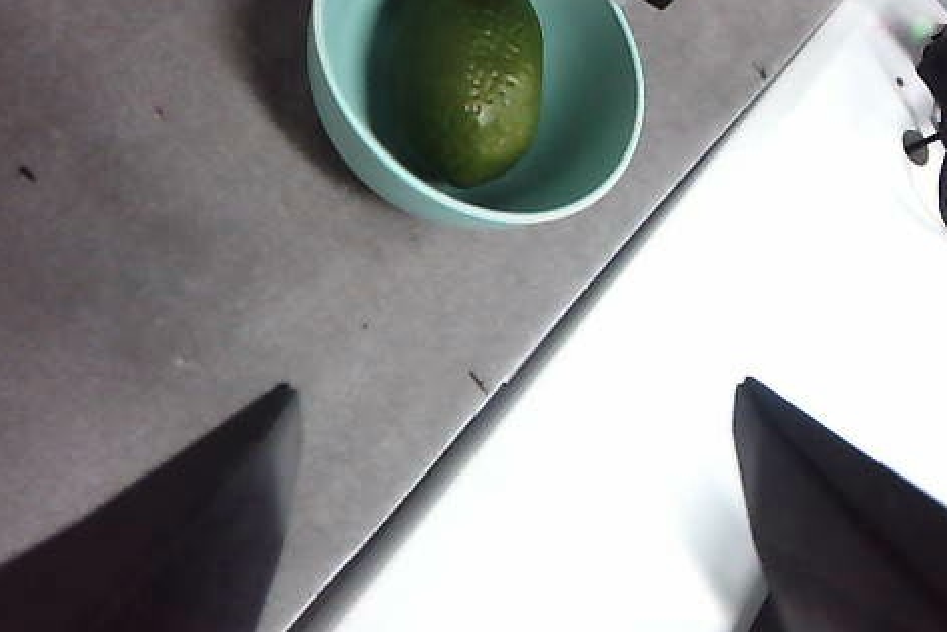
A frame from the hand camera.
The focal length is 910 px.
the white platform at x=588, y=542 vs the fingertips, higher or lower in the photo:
lower
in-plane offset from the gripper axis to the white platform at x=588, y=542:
right: 0.023 meters, down: 0.162 meters
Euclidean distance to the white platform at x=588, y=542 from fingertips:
0.226 meters
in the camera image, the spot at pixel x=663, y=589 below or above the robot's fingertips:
below
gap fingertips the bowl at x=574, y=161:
0.207 meters
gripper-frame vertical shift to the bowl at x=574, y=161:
down: 0.034 meters
